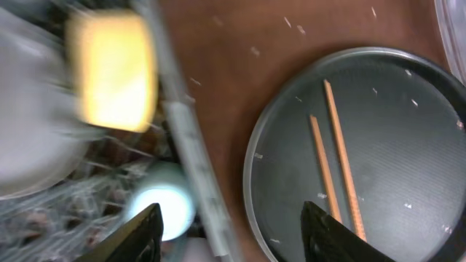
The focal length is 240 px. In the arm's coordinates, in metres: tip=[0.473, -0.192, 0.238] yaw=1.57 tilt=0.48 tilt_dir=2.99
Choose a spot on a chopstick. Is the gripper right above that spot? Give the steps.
Chopstick: at (336, 121)
Where the gripper would land: (219, 158)
Offset right in the image ≈ 0.172 m
Offset up in the image ≈ 0.056 m
Image right, in the arm's axes = (cos(yaw), sin(yaw)) = (cos(1.57), sin(1.57)) = (0.001, 1.000)
Image up, in the arm's axes = (-sin(yaw), cos(yaw)) = (-1.000, 0.001)
Move = offset right · image right + offset up · image up = 0.172 · (0.001, 1.000) + 0.056 · (-1.000, 0.001) = (-0.056, 0.172) m
Target = tip + move = (0.473, -0.192) + (-0.056, 0.172) = (0.417, -0.020) m
Distance to move = √((-0.056)² + 0.172²) = 0.181 m
Lined up (within 0.02 m)? 0.181 ≥ 0.02, so no
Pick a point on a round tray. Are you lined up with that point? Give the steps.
Round tray: at (400, 97)
Where the gripper would land: (219, 158)
Offset right in the image ≈ 0.274 m
Offset up in the image ≈ 0.093 m
Image right, in the arm's axes = (cos(yaw), sin(yaw)) = (cos(1.57), sin(1.57)) = (0.001, 1.000)
Image up, in the arm's axes = (-sin(yaw), cos(yaw)) = (-1.000, 0.001)
Move = offset right · image right + offset up · image up = 0.274 · (0.001, 1.000) + 0.093 · (-1.000, 0.001) = (-0.093, 0.274) m
Target = tip + move = (0.473, -0.192) + (-0.093, 0.274) = (0.380, 0.082) m
Distance to move = √((-0.093)² + 0.274²) = 0.289 m
Lined up (within 0.02 m)? 0.289 ≥ 0.02, so no
